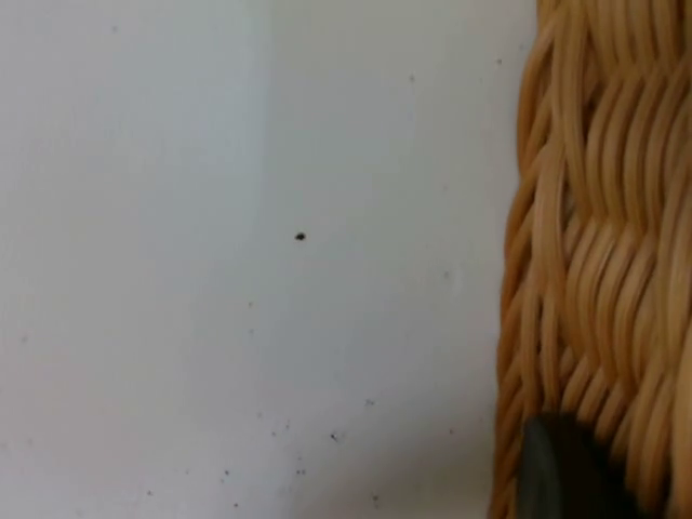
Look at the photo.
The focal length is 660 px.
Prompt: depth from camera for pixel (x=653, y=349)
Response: Around 94 mm

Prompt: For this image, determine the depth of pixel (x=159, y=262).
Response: Around 110 mm

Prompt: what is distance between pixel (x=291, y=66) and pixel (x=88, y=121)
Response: Around 35 mm

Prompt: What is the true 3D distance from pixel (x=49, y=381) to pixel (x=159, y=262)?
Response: Around 26 mm

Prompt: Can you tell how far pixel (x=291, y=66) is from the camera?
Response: Around 114 mm

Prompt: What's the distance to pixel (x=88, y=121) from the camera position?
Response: Around 101 mm

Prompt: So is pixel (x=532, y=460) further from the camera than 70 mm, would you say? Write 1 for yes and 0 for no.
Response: 1

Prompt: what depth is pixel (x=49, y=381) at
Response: Around 108 mm

